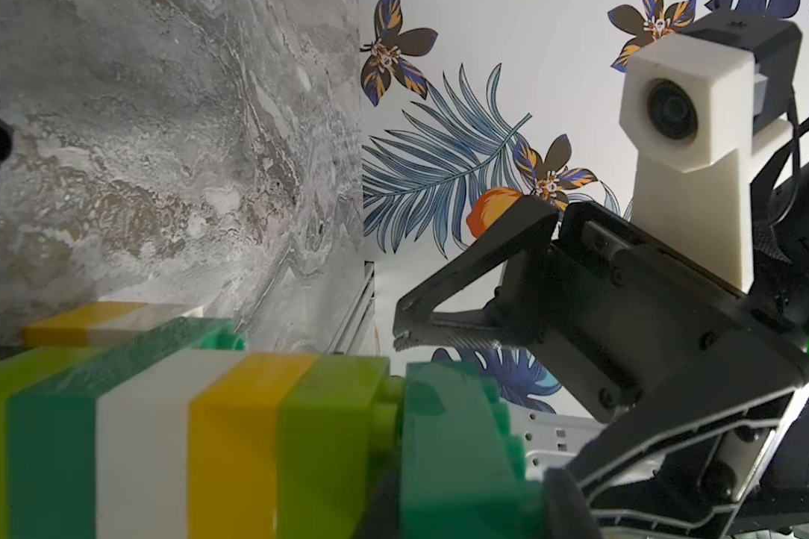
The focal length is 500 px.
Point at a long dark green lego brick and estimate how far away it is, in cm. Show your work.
Location: (468, 493)
Opposite edges: (401, 523), (535, 523)
Size in pixels = 535 − 401 = 134 px
Physical size ≈ 1.9 cm
Depth = focal length × physical size ÷ size in pixels = 500 × 1.9 ÷ 134 = 7.1 cm
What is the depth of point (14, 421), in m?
0.102
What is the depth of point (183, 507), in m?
0.105
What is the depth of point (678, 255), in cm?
19.8
